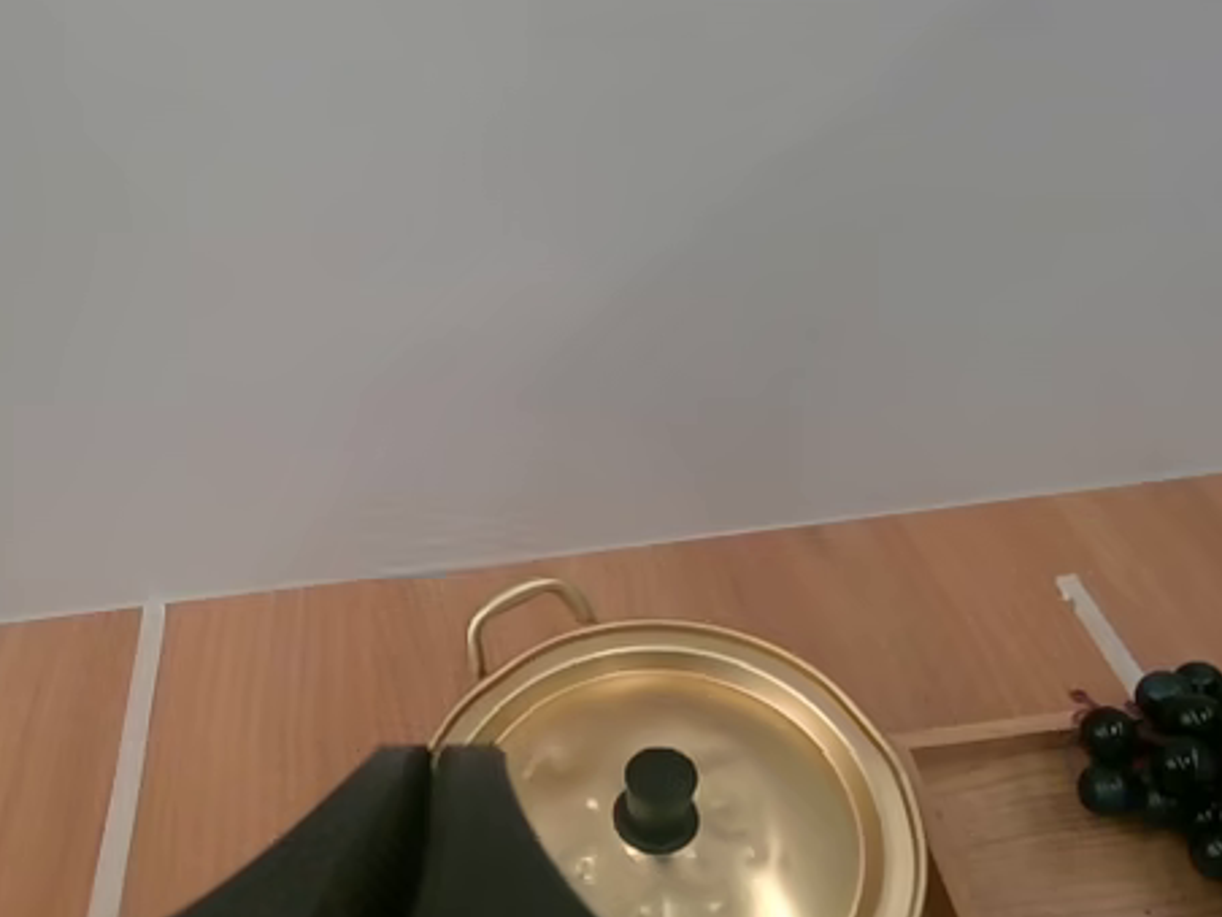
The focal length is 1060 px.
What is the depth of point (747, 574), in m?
0.53
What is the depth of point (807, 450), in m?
0.52
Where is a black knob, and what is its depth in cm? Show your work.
Location: (655, 818)
Opposite edges: (655, 747), (655, 853)
Span in pixels = 853 - 747 = 106 px
Physical span ≈ 3.4 cm
Depth = focal length × physical span / span in pixels = 1060 × 3.4 / 106 = 34.0 cm
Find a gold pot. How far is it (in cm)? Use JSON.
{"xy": [769, 885], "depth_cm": 32.9}
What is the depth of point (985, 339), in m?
0.48
